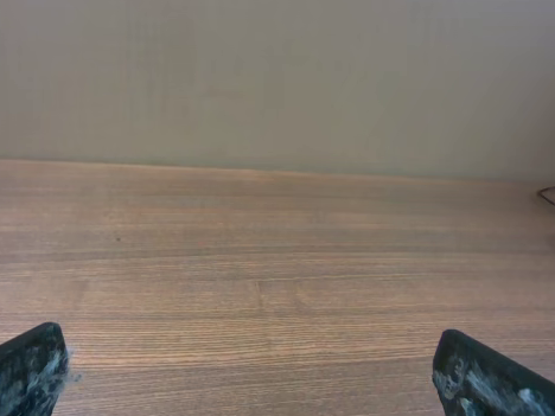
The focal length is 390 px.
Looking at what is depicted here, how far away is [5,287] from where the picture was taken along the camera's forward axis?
0.329 m

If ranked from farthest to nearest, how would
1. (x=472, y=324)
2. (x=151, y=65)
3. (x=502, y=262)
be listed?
1. (x=151, y=65)
2. (x=502, y=262)
3. (x=472, y=324)

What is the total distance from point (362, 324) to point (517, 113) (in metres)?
0.552

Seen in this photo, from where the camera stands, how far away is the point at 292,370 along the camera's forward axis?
302 millimetres

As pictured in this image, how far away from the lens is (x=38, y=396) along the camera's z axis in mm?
81

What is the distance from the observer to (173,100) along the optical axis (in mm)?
568

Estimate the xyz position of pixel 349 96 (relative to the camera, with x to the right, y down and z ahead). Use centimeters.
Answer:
(11.3, -17.7, 61.9)

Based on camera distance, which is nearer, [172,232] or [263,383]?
[263,383]

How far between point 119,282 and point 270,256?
0.161 metres

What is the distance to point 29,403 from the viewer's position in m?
0.079

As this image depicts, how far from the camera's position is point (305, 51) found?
0.571m

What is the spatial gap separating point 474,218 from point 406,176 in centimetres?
15.1

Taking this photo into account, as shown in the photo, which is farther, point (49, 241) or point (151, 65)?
point (151, 65)

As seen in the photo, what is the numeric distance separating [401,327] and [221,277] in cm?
17.8

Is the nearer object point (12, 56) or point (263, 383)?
point (263, 383)

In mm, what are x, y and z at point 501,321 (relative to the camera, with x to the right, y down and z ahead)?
(221, 113, 391)

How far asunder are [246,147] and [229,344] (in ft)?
1.238

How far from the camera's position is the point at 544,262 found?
0.506 m

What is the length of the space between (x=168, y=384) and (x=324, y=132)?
1.550 ft

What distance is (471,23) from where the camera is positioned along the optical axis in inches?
23.55

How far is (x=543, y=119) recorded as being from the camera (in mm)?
712

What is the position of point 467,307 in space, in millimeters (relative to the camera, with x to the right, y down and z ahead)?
(195, 102, 403)

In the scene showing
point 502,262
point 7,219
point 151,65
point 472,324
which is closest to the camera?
point 472,324
